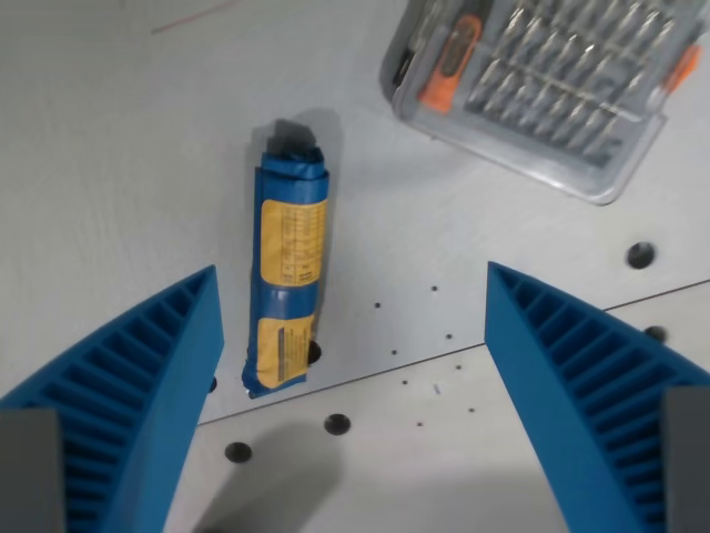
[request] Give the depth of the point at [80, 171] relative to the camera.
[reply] 37 centimeters
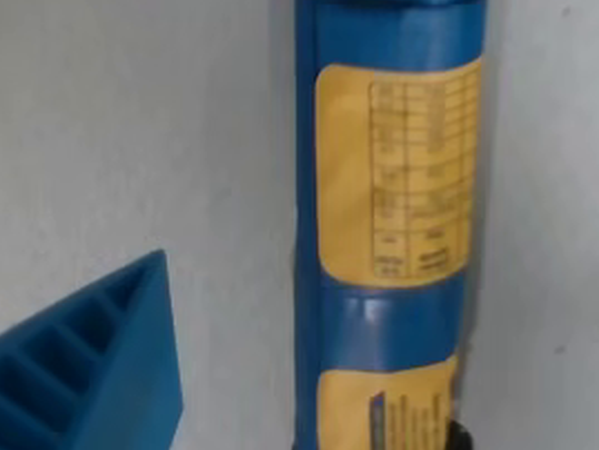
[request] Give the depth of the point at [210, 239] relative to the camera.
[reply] 32 centimeters
